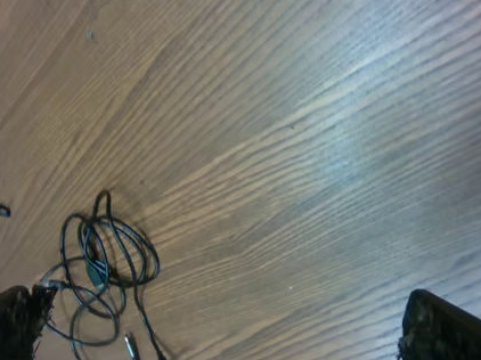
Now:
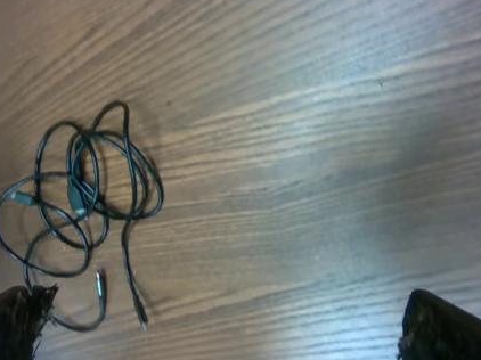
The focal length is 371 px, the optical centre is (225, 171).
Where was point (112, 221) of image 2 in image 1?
[126, 289]
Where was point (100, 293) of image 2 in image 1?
[132, 354]
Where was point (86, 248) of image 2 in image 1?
[112, 317]
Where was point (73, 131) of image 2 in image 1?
[79, 221]
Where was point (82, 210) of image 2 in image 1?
[102, 284]
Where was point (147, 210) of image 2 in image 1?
[150, 274]
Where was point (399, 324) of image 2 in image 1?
[379, 336]
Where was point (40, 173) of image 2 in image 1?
[66, 260]
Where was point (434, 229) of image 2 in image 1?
[378, 241]
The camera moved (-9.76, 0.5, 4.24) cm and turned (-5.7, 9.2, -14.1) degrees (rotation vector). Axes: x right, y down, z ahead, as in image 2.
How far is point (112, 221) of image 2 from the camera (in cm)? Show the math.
In image 1: (126, 289)
Lens distortion: small
With the camera's turn undone = (126, 289) rotated by (5.7, -9.2, 14.1) degrees = (40, 220)
Disparity in x = 40 - 112 = -72 px
Pixels from centre = 40 - 225 = -185 px
Depth = (focal length * move right - pixels from centre * move ahead) / disparity = (371 * (-9.76) - (-185) * 4.24) / (-72) = (-3620.96 - (-784.4)) / (-72) = -2836.56 / (-72) = 39.4 cm
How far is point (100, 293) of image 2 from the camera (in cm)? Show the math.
In image 1: (132, 354)
Lens distortion: small
With the camera's turn undone = (132, 354) rotated by (5.7, -9.2, 14.1) degrees = (32, 285)
Disparity in x = 32 - 100 = -68 px
Pixels from centre = 32 - 225 = -193 px
Depth = (focal length * move right - pixels from centre * move ahead) / disparity = (371 * (-9.76) - (-193) * 4.24) / (-68) = (-3620.96 - (-818.32)) / (-68) = -2802.64 / (-68) = 41.2 cm
